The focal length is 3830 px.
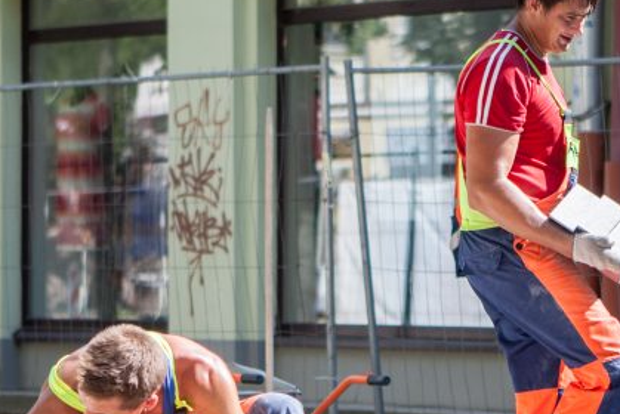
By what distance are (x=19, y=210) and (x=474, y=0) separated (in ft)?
17.8

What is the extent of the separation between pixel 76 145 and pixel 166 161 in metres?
1.57

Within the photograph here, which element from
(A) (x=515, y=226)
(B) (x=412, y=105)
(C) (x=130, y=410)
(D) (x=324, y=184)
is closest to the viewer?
(C) (x=130, y=410)

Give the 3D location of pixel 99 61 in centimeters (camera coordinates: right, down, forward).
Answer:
(-155, -107, 2828)

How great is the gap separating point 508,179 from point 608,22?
11532mm

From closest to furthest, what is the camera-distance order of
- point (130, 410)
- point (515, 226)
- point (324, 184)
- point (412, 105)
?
point (130, 410), point (515, 226), point (324, 184), point (412, 105)

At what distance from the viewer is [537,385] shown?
11.9 metres

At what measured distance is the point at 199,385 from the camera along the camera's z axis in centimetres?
978

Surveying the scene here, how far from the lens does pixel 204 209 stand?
85.9 ft

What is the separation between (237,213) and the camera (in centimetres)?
2581

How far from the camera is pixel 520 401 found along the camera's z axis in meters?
11.9

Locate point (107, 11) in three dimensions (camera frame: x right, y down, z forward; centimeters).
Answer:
(-148, -144, 2812)

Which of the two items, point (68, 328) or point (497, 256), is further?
point (68, 328)

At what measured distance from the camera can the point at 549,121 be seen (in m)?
11.9

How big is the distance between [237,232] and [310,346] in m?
0.94

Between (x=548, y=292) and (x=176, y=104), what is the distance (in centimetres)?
1521

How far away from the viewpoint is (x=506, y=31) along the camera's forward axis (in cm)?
1198

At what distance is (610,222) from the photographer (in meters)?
11.6

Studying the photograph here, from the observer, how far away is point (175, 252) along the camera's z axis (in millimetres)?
26537

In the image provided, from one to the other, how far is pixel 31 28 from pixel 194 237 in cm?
321

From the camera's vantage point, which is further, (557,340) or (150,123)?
(150,123)

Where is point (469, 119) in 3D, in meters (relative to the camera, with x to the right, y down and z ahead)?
(0.49, -0.27, 11.73)
